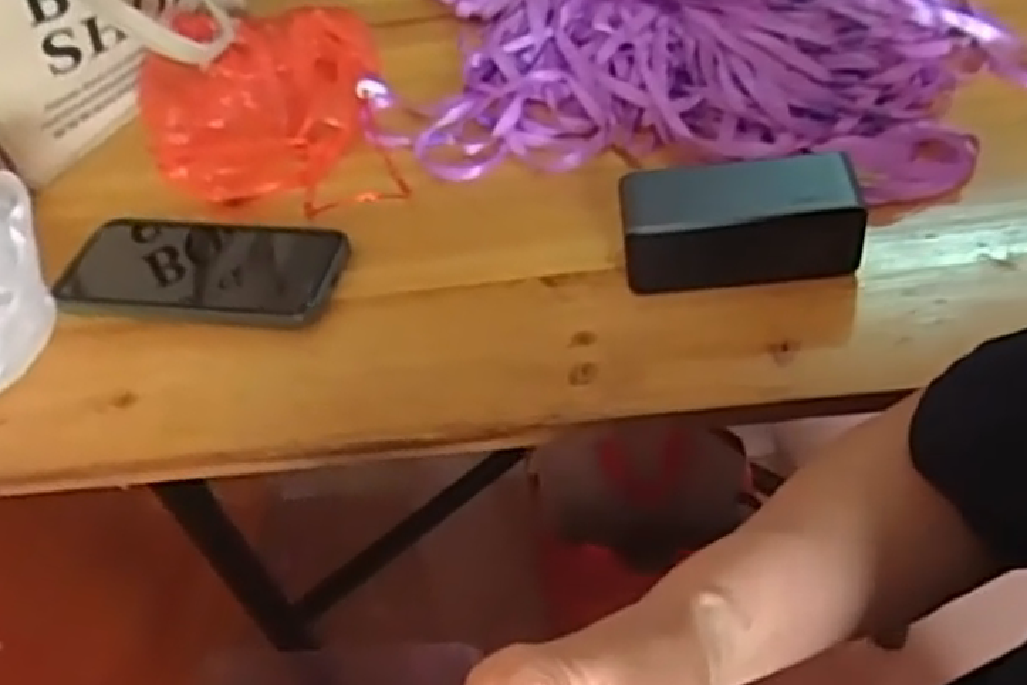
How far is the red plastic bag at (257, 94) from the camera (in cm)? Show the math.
Edges: (140, 74), (376, 74)
True size ≈ 16.3 cm
Size in pixels = 376 − 140 = 236 px
Focal length ≈ 1010 px
Depth = focal length × true size ÷ size in pixels = 1010 × 16.3 ÷ 236 = 69.8 cm
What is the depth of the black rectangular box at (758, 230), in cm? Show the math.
Edges: (622, 233), (865, 211)
True size ≈ 13.6 cm
Size in pixels = √((865 − 622)² + (233 − 211)²) = 244 px
Depth = focal length × true size ÷ size in pixels = 1010 × 13.6 ÷ 244 = 56.3 cm
